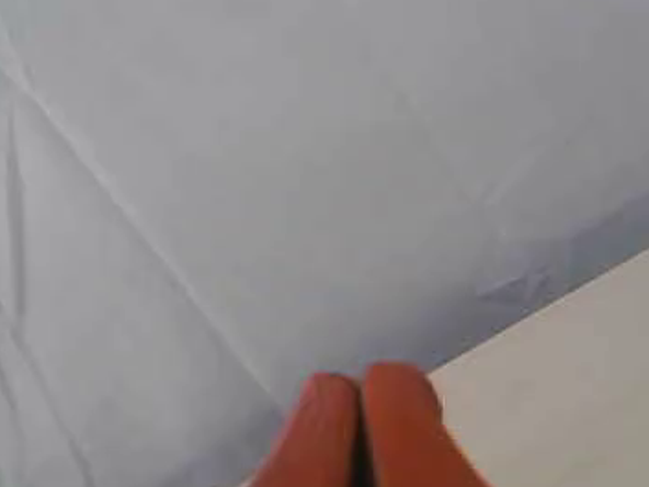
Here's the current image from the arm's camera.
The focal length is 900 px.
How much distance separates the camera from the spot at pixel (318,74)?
657 mm
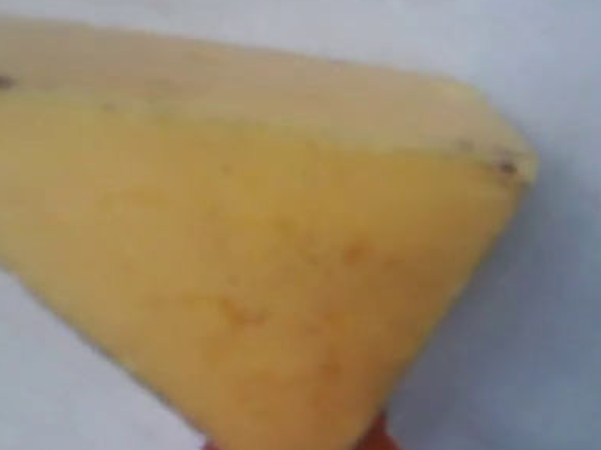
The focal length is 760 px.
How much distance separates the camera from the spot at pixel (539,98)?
96 mm
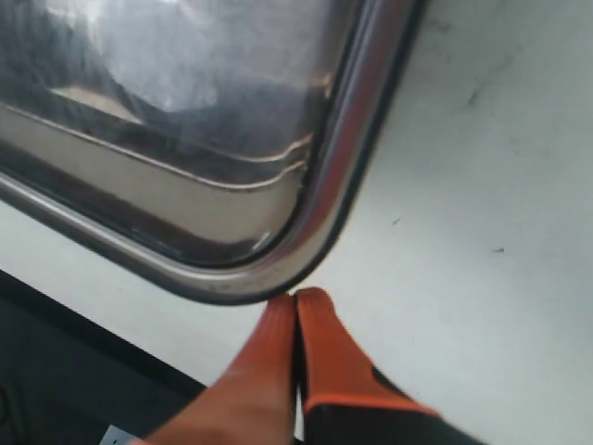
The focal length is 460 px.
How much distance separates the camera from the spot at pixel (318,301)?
108 mm
